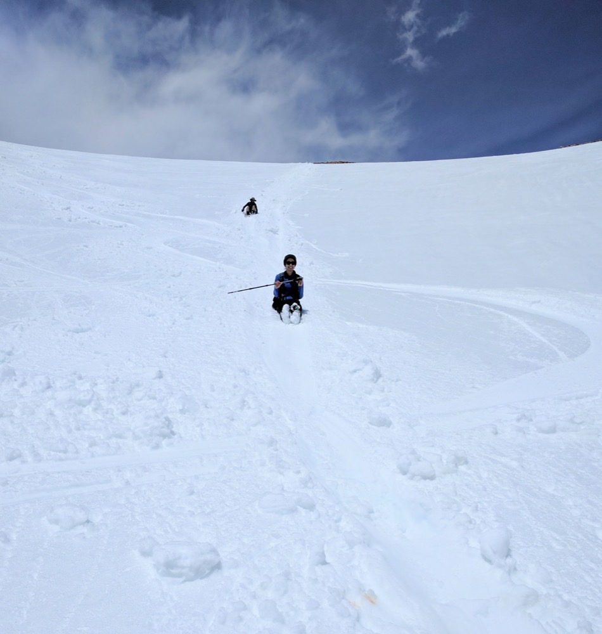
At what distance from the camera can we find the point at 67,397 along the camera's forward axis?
3.44 meters

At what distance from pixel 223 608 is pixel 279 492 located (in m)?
0.80

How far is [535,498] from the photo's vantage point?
8.39 feet

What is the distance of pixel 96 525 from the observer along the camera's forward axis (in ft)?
7.63

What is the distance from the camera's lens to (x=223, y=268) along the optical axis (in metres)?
8.66

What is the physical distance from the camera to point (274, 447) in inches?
120

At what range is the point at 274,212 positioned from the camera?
14359 millimetres

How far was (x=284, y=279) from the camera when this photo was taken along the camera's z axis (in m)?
6.43

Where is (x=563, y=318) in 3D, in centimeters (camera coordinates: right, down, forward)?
(425, 3, 603)

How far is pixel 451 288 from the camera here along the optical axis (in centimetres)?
755

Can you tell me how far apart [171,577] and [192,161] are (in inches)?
1133

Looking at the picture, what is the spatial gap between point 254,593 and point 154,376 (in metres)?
2.53

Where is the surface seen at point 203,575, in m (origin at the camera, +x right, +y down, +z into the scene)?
(-0.54, 1.43, 2.05)

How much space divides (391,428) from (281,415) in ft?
3.37

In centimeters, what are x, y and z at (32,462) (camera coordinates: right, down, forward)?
(-199, 108, 276)

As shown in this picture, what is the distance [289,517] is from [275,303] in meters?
4.26

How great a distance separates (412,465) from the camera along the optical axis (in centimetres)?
278
